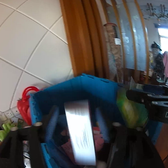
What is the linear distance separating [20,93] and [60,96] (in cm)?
36.0

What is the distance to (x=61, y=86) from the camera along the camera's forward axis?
546 mm

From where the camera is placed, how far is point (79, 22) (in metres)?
0.640

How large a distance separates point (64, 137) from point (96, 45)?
85.1cm

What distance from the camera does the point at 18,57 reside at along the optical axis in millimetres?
490

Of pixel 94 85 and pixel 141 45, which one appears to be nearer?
pixel 94 85

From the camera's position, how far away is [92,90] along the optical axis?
1.857 feet

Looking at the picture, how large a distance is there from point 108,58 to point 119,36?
44.7 centimetres

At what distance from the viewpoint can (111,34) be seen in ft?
3.212

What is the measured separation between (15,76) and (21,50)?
211 mm

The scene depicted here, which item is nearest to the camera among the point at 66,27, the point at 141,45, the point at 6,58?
the point at 6,58

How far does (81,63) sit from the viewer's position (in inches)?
31.10

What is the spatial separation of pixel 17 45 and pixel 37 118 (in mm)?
599

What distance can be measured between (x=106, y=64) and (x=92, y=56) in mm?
273

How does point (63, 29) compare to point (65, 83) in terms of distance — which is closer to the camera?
point (65, 83)

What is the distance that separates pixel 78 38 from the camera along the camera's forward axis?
2.304 feet

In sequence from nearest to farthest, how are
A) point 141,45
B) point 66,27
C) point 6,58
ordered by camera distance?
1. point 6,58
2. point 66,27
3. point 141,45

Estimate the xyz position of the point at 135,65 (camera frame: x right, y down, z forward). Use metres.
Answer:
(0.830, -0.295, 1.145)

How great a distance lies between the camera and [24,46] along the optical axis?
50.0 cm

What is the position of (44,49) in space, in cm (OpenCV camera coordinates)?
(-32.9, -30.3, 62.4)

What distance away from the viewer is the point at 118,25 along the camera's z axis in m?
1.051

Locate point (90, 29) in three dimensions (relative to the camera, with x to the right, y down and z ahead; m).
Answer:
(0.074, -0.543, 0.727)

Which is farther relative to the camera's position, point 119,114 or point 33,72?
point 33,72
